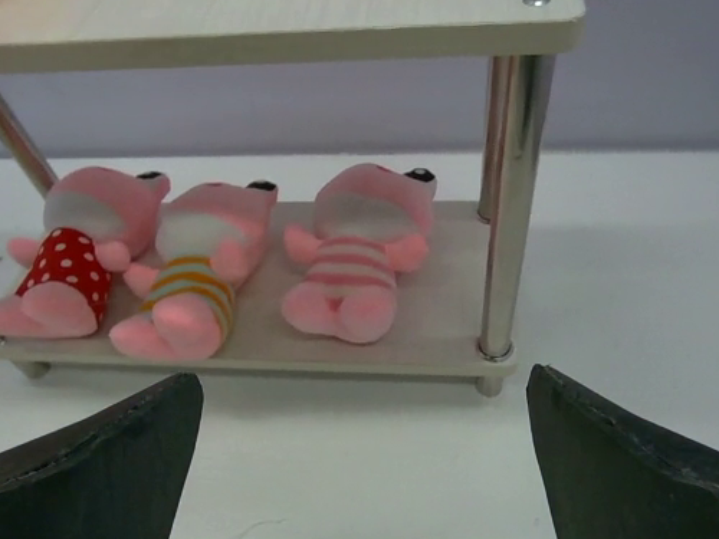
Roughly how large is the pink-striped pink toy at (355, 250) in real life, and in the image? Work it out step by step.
Actual size: about 15.3 cm
Edge pixels: (346, 340), (365, 165)
Size in pixels = sqrt((365 - 346)^2 + (340 - 165)^2) = 176 px
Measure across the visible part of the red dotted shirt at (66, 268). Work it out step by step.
Actual size: about 6.4 cm
Edge pixels: (36, 258), (110, 283)
Size in pixels = sqrt((110 - 36)^2 + (283 - 258)^2) = 78 px
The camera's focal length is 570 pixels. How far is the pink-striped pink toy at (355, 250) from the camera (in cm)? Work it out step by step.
Distance = focal length * actual size / size in pixels = 570 * 15.3 / 176 = 49.6 cm
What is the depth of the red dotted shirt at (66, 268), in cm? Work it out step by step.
Distance = focal length * actual size / size in pixels = 570 * 6.4 / 78 = 46.8 cm
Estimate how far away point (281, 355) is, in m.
0.48
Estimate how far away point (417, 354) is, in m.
0.47
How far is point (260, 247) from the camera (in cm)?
50.0
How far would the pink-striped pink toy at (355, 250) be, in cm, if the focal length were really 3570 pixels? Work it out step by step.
Distance = focal length * actual size / size in pixels = 3570 * 15.3 / 176 = 310.3 cm
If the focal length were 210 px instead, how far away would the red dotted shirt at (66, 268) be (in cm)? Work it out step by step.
Distance = focal length * actual size / size in pixels = 210 * 6.4 / 78 = 17.2 cm
